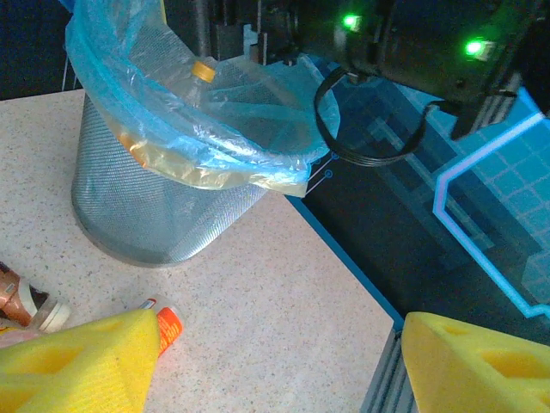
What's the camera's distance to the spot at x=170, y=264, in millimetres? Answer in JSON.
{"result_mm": 471}
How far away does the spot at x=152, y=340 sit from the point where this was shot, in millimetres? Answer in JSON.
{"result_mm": 90}
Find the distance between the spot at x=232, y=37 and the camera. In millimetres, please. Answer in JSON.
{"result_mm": 189}
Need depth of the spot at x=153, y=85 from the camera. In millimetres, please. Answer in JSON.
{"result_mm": 237}
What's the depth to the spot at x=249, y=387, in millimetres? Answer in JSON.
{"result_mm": 452}
